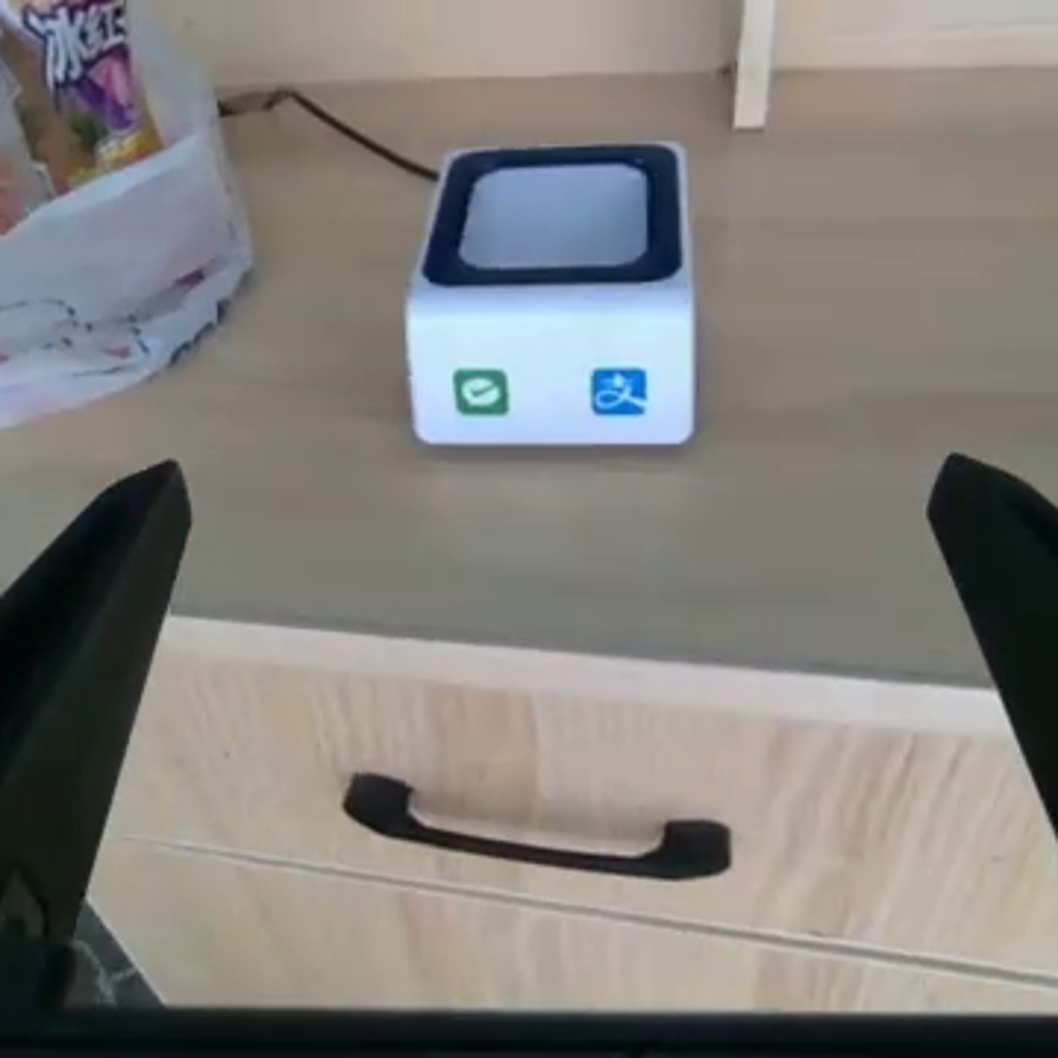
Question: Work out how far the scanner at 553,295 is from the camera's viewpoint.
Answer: 12.9 inches

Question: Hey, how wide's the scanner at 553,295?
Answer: 3.8 inches

